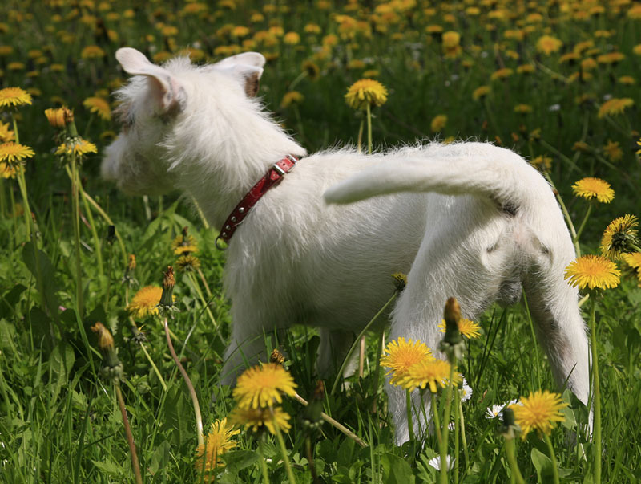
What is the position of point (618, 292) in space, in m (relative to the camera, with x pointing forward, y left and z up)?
(3.71, -1.49, -0.25)

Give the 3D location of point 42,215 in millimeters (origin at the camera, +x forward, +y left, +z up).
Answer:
(4426, 1656, 158)

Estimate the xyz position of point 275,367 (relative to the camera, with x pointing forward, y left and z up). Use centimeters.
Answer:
(145, 9, -24)

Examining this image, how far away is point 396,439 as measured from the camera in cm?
218

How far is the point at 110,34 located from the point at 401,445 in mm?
5094

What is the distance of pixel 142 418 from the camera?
245cm

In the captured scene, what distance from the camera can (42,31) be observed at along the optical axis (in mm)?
8914

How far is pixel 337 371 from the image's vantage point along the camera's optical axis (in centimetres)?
300

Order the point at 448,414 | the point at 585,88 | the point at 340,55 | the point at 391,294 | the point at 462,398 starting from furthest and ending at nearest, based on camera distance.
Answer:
the point at 340,55
the point at 585,88
the point at 391,294
the point at 462,398
the point at 448,414

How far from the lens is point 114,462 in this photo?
7.11ft

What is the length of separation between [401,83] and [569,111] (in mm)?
1451

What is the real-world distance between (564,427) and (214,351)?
1456 millimetres

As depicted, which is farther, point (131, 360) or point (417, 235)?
point (131, 360)

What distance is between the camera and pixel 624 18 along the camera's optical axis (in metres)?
7.25

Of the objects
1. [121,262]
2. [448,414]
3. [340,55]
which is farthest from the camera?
[340,55]

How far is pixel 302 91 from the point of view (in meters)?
6.57

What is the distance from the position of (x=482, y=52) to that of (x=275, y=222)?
533 centimetres

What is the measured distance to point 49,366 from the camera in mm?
2746

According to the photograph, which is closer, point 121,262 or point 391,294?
point 391,294

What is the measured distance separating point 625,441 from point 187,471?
1234 mm

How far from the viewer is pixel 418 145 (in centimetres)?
292

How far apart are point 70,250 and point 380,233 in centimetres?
203

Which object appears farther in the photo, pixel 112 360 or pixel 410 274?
pixel 410 274
